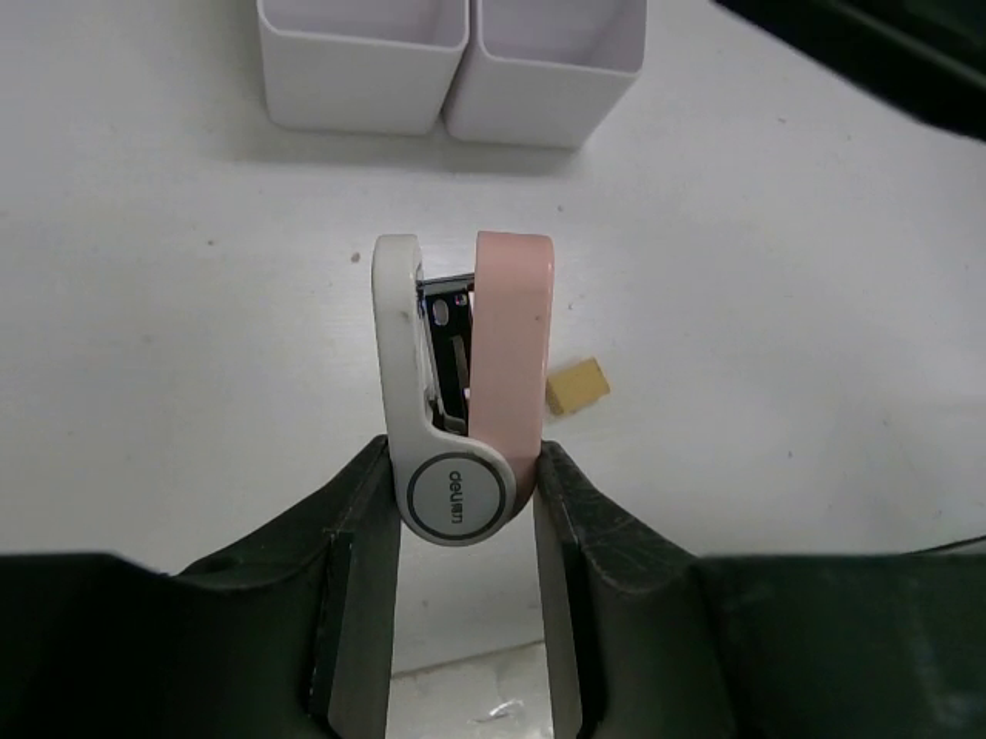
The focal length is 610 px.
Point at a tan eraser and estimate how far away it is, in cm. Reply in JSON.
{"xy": [576, 385], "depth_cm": 32.7}
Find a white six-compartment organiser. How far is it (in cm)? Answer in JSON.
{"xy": [532, 73], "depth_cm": 30.0}
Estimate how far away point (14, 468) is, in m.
0.247
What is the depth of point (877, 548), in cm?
38.3
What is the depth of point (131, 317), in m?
0.275
